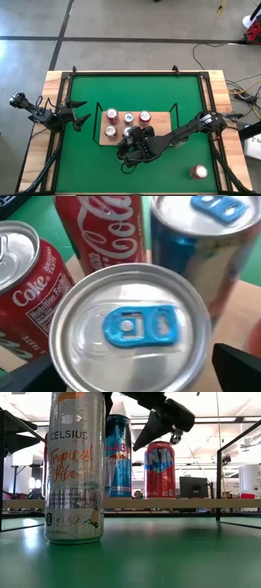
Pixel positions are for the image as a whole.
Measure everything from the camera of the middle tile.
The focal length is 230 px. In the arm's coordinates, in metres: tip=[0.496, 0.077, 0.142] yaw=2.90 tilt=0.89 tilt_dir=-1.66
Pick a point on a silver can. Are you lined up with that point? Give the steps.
Silver can: at (131, 331)
Where the gripper would land if lowered vertically: (149, 357)
Offset right in the picture ≈ -0.003 m
Offset up in the picture ≈ -0.003 m
Picture right, in the arm's axes = (cos(yaw), sin(yaw)) = (cos(2.90), sin(2.90)) = (-0.971, 0.239)
Picture up, in the arm's axes = (-sin(yaw), cos(yaw)) = (-0.239, -0.971)
Move = offset right × picture right + offset up × picture up = -0.003 × (-0.971, 0.239) + (-0.003) × (-0.239, -0.971) = (0.004, 0.002) m
New position = tip + move = (0.496, 0.077) + (0.004, 0.002) = (0.500, 0.079) m
Distance to move = √(0.004² + 0.002²) = 0.004 m
Lined up (within 0.02 m)? 0.004 < 0.02, so yes
